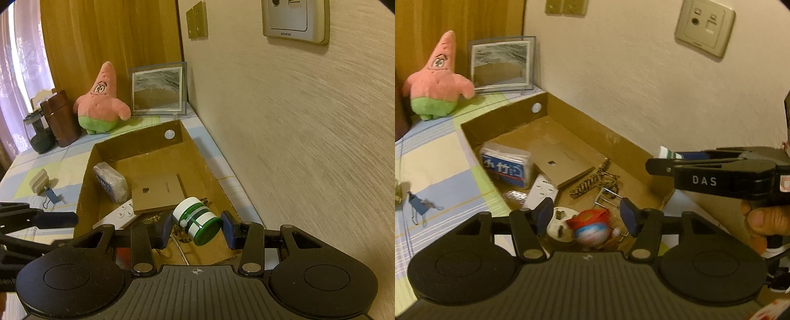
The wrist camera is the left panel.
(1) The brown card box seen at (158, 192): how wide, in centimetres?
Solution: About 9.1 cm
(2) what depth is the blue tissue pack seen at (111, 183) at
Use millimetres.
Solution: About 284 mm
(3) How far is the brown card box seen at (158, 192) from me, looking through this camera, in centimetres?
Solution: About 31.1 cm
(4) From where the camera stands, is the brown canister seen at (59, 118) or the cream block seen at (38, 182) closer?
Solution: The cream block
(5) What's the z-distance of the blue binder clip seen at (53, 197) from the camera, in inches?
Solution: About 13.0 in
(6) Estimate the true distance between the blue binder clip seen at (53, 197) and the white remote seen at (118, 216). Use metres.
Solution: About 0.212 m
